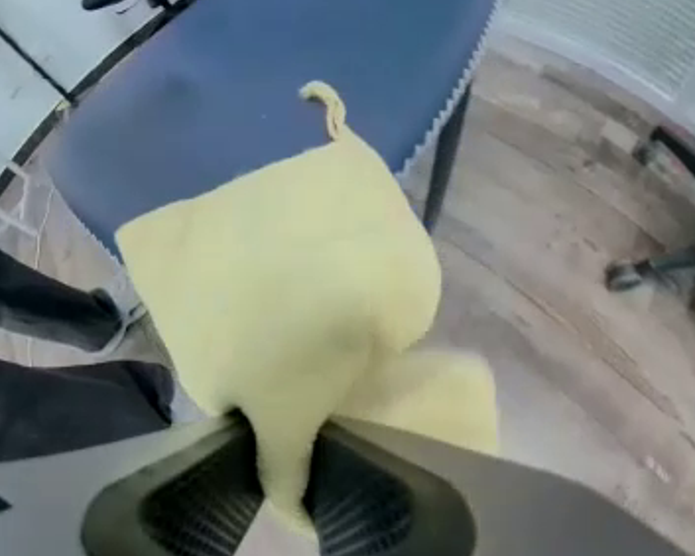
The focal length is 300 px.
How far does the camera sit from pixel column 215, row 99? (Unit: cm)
Pixel column 215, row 99 lies at roughly 16.0 cm from the camera.
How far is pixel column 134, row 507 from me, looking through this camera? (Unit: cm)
In camera coordinates, pixel column 134, row 507 has a depth of 4.4 cm.
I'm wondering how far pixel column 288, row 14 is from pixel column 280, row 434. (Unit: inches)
The actual distance between pixel column 280, row 434 and pixel column 288, row 14 is close to 11.0 in.
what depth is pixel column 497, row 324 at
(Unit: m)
The range from the camera to pixel column 497, row 324 is 0.513 m.
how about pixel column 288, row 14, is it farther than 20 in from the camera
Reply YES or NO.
NO
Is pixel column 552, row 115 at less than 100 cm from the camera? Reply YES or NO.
YES
